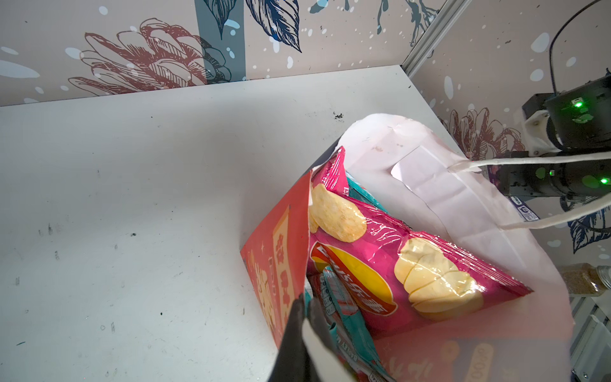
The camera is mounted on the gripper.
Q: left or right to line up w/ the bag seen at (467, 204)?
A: right
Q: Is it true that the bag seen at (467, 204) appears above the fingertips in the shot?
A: yes
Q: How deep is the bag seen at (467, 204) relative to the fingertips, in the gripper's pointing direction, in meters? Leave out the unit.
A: 0.112
